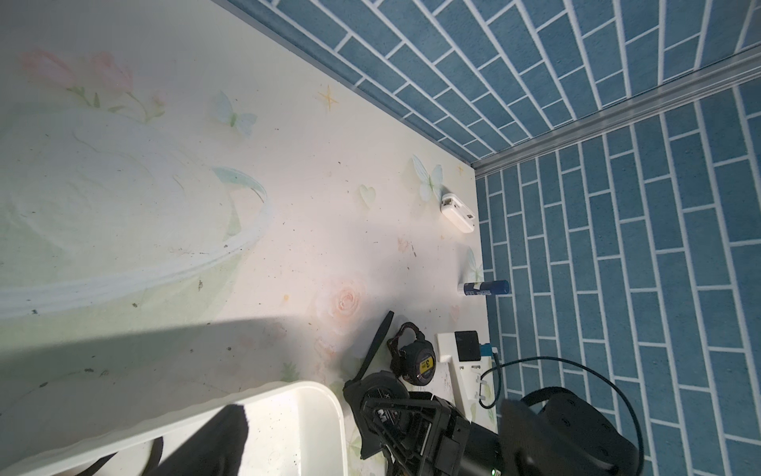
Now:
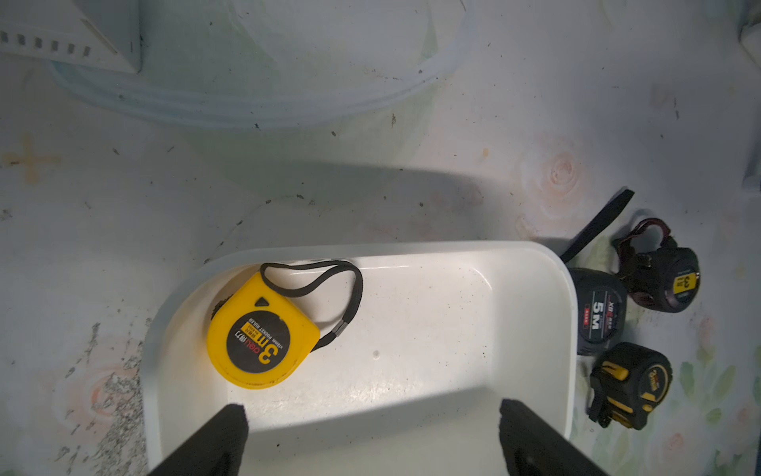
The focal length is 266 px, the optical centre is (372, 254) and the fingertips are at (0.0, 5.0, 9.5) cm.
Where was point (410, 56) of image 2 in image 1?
[216, 235]
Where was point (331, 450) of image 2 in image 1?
out of view
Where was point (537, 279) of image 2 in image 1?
[320, 399]
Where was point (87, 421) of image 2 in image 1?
out of view
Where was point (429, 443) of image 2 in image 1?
out of view
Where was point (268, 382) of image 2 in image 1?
out of view
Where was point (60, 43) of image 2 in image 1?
out of view
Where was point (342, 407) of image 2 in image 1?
out of view
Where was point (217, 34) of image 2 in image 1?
out of view
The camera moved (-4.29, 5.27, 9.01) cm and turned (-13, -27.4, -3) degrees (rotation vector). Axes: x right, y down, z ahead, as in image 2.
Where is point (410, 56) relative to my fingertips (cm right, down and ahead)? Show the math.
In image 1: (216, 235)
Lens distortion: small, but non-square pixels can throw off triangulation
Depth ~ 19.7 cm
Right of the camera ~ 2.9 cm
Down from the camera ~ -13.8 cm
Offset = (right, down, depth) - fingertips = (2.9, -13.8, 19.7) - (0.0, 5.0, 9.5) = (2.9, -18.8, 10.2) cm
If I closed now, would that point be between the fingertips? no
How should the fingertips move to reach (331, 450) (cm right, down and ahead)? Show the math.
In image 1: out of view, so can't triangulate
Depth ~ 20.0 cm
Right of the camera ~ -3.0 cm
Down from the camera ~ 13.7 cm
Offset = (right, down, depth) - fingertips = (-3.0, 13.7, 20.0) - (0.0, 5.0, 9.5) = (-3.0, 8.7, 10.5) cm
If I closed now, would that point be between the fingertips? no
